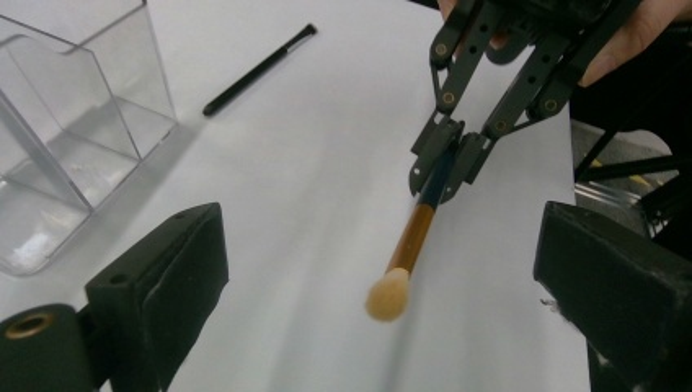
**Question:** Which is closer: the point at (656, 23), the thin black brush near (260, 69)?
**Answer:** the point at (656, 23)

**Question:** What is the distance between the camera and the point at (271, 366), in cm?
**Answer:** about 17.4 cm

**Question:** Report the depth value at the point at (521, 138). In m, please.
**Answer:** about 0.307 m

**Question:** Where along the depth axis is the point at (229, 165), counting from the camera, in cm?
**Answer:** about 23.6 cm

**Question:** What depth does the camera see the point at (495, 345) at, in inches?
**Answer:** about 7.9 in

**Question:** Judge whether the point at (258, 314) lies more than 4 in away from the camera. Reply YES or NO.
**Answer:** YES

